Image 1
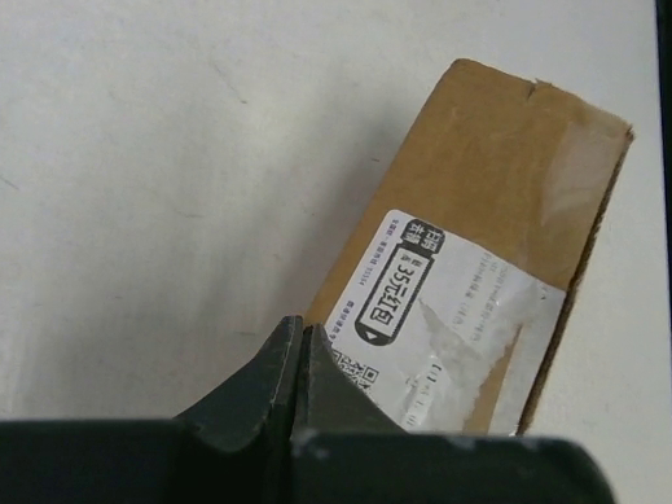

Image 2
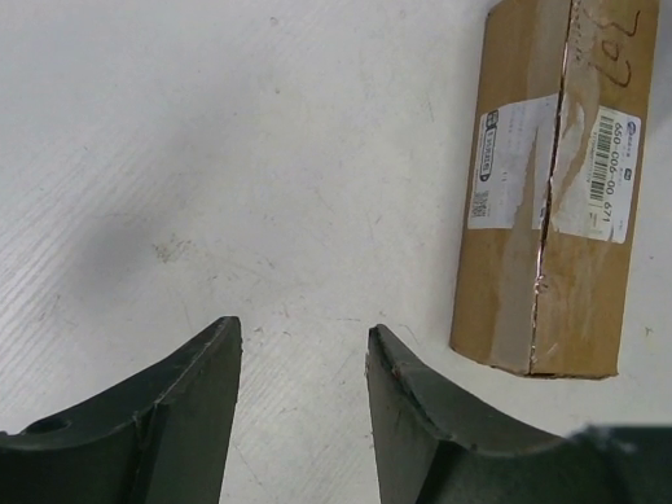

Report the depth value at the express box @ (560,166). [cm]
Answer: 28.6 centimetres
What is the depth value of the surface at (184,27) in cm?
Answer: 27.2 centimetres
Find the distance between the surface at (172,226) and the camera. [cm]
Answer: 27.1 centimetres
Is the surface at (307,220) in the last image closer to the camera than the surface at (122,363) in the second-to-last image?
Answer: No
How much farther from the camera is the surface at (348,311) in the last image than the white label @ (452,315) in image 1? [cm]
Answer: 14.7 centimetres
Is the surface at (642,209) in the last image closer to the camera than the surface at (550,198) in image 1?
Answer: No
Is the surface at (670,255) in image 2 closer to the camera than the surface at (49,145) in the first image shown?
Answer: No
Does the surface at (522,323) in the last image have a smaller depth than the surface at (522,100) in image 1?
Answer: No
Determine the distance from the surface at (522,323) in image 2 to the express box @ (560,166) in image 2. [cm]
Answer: 8.9 centimetres
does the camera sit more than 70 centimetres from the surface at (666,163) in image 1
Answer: No
